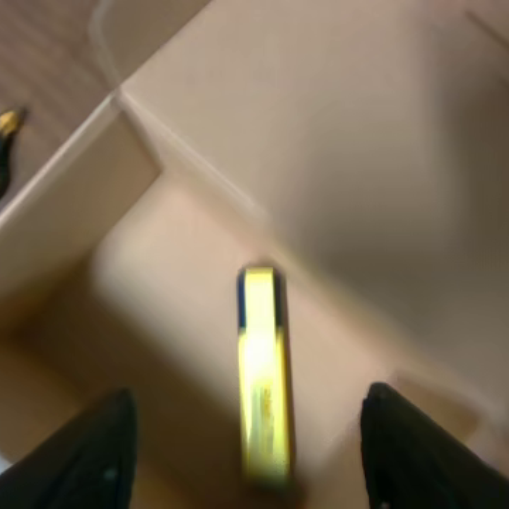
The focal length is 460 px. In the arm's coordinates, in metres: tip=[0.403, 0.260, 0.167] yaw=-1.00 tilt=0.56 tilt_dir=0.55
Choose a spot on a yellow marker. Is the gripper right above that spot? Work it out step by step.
Yellow marker: pixel (260, 310)
Where the gripper would land: (244, 353)
Gap right in the image ≈ 0.008 m
Gap up in the image ≈ 0.023 m
Image right, in the arm's axes = (cos(yaw), sin(yaw)) = (cos(-1.00), sin(-1.00)) = (0.540, -0.841)
Image up, in the arm's axes = (-sin(yaw), cos(yaw)) = (0.841, 0.540)
Move = gap right · image right + gap up · image up = 0.008 · (0.540, -0.841) + 0.023 · (0.841, 0.540) = (0.024, 0.006) m
Target = tip + move = (0.403, 0.260) + (0.024, 0.006) = (0.427, 0.266) m
Distance to move = √(0.024² + 0.006²) = 0.025 m
Lined up (within 0.02 m)? 0.025 ≥ 0.02, so no
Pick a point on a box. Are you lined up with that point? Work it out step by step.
Box: pixel (337, 139)
Where the gripper would land: (244, 353)
Gap right in the image ≈ 0.035 m
Gap up in the image ≈ 0.089 m
Image right, in the arm's axes = (cos(yaw), sin(yaw)) = (cos(-1.00), sin(-1.00)) = (0.540, -0.841)
Image up, in the arm's axes = (-sin(yaw), cos(yaw)) = (0.841, 0.540)
Move = gap right · image right + gap up · image up = 0.035 · (0.540, -0.841) + 0.089 · (0.841, 0.540) = (0.094, 0.019) m
Target = tip + move = (0.403, 0.260) + (0.094, 0.019) = (0.497, 0.279) m
Distance to move = √(0.094² + 0.019²) = 0.096 m
Lined up (within 0.02 m)? 0.096 ≥ 0.02, so no
